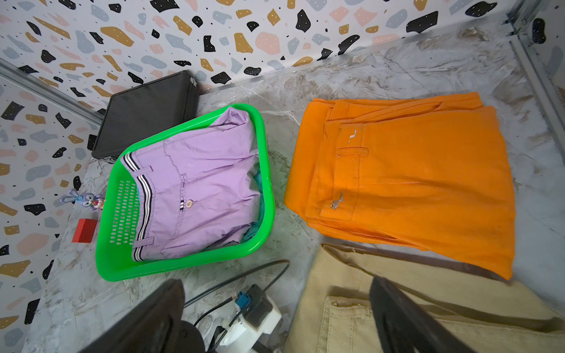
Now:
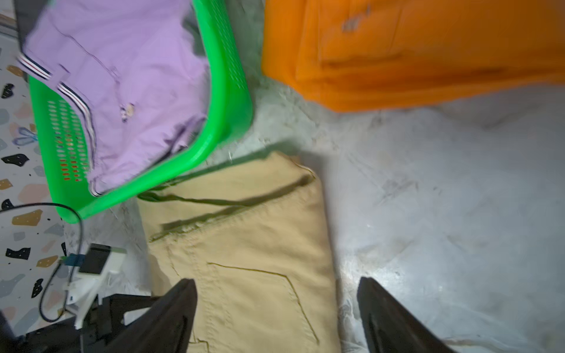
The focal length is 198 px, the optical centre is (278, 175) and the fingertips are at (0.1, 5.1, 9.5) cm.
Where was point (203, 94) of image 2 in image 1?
[251, 212]
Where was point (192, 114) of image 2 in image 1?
[245, 223]
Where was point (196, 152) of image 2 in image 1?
[252, 247]
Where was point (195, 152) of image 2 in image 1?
[251, 246]
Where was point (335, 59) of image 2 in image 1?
[327, 218]
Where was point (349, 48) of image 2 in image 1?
[333, 215]
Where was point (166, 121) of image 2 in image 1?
[226, 223]
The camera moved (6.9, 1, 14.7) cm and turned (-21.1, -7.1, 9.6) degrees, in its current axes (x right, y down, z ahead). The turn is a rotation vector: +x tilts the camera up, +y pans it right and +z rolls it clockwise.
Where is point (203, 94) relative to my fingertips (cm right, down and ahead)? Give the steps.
Same point in image 1: (251, 212)
Lens distortion: small
With the camera's turn undone = (251, 212) rotated by (21.1, 7.1, -9.6) degrees = (276, 140)
Shift in x = 276 - 203 = 73 px
Pixels from centre = 276 - 278 = -2 px
Depth = (focal length · move right - pixels from centre · move ahead) / shift = (198 · 6.9 - (-2) · 14.7) / 73 = (1366.2 - (-29.4)) / 73 = 1395.6 / 73 = 19.1 cm
Right of the camera ≈ -7.3 cm
Down from the camera ≈ -7.3 cm
From the fingertips = (right, down, depth) - fingertips = (-7.3, -7.3, 19.1) - (0.1, 5.1, 9.5) = (-7.4, -12.4, 9.6) cm
Is that point where the fingertips would close? no
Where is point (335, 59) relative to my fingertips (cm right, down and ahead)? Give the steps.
Same point in image 1: (327, 218)
Lens distortion: small, but non-square pixels can throw off triangulation
Estimated depth ≈ 13.6 cm
Right of the camera ≈ 3.9 cm
Down from the camera ≈ -7.4 cm
From the fingertips = (right, down, depth) - fingertips = (3.9, -7.4, 13.6) - (0.1, 5.1, 9.5) = (3.8, -12.5, 4.1) cm
Is that point where the fingertips would close? no
